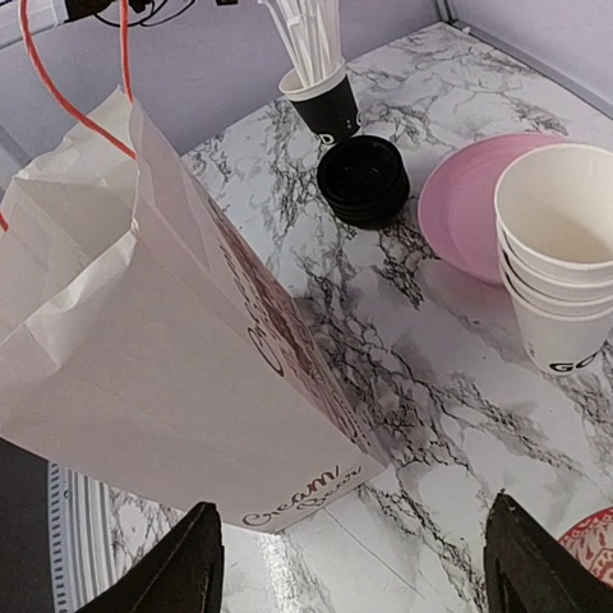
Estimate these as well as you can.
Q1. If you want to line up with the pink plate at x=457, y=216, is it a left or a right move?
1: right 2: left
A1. 1

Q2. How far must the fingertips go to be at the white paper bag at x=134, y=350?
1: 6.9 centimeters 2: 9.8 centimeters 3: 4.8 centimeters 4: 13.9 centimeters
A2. 2

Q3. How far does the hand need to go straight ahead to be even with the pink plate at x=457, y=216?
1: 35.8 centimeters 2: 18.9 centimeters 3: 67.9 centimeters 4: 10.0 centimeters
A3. 1

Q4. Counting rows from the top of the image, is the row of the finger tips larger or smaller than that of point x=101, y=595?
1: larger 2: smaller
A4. 2

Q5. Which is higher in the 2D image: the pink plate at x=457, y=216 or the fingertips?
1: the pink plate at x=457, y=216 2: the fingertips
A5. 1

